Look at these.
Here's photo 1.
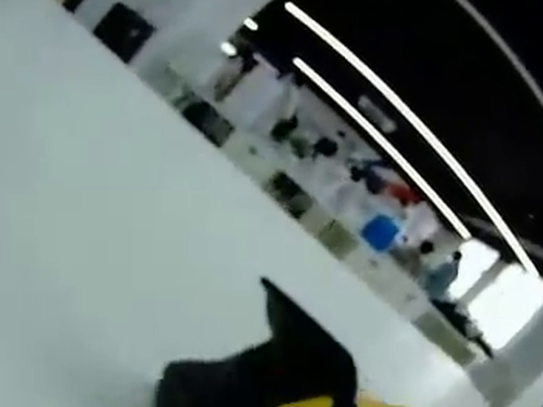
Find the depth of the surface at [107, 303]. Roughly 0.20m.
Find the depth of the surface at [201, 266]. Roughly 0.35m.
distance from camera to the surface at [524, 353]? Roughly 2.90m.
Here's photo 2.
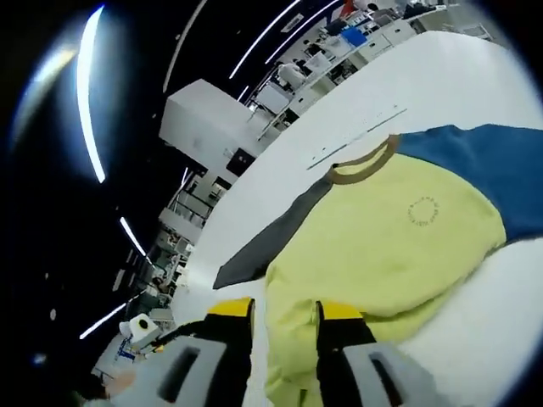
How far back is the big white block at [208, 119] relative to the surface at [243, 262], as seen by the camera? Roughly 1.89m.
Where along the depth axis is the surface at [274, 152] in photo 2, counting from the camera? Roughly 0.83m.
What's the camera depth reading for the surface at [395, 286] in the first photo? Roughly 2.22m.
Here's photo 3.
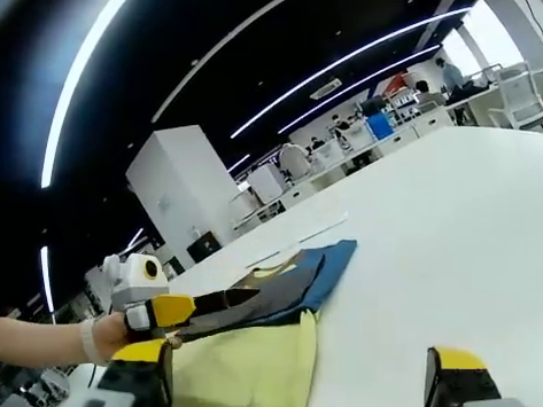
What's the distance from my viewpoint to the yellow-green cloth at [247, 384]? Roughly 0.17m.
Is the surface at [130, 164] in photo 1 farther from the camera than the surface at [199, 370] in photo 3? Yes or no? Yes.
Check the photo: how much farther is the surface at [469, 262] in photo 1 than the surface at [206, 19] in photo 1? Roughly 2.92m.
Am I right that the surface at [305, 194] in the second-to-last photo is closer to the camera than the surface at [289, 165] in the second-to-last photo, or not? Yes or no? Yes.
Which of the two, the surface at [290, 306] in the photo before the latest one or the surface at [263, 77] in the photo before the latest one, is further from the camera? The surface at [263, 77] in the photo before the latest one.
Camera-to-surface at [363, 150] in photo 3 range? Roughly 2.14m.
